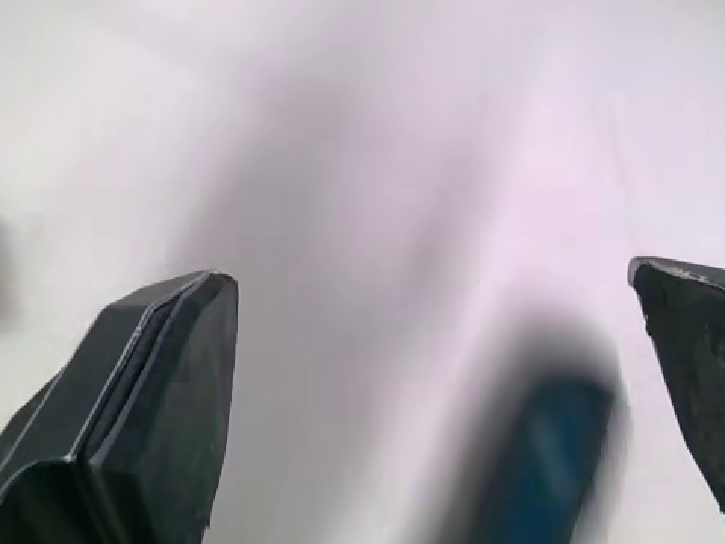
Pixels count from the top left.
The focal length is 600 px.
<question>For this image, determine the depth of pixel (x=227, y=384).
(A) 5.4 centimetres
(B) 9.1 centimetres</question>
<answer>(B)</answer>
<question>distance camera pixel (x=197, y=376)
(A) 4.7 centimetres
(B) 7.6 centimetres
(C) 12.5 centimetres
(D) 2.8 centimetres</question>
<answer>(B)</answer>
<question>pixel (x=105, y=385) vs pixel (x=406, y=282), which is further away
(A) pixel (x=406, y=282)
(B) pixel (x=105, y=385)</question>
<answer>(A)</answer>
